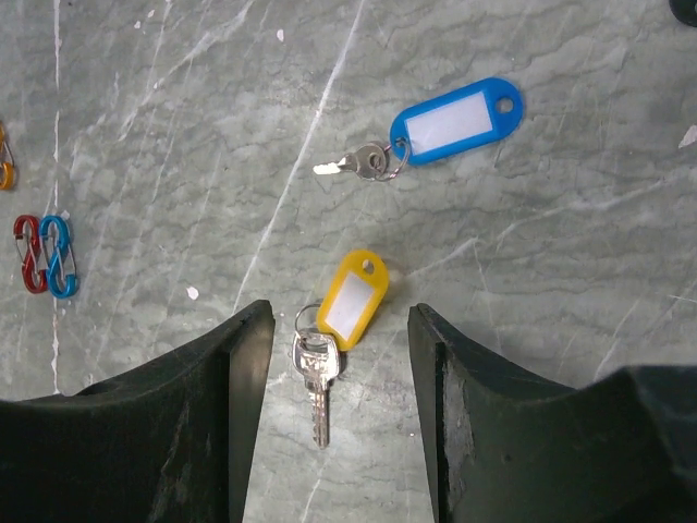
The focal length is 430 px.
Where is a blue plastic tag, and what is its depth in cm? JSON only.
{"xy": [473, 117], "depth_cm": 15.4}
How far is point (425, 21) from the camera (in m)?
0.162
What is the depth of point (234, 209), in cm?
20.6
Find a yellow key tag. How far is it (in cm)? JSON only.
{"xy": [354, 296], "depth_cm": 17.2}
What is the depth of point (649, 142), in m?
0.135
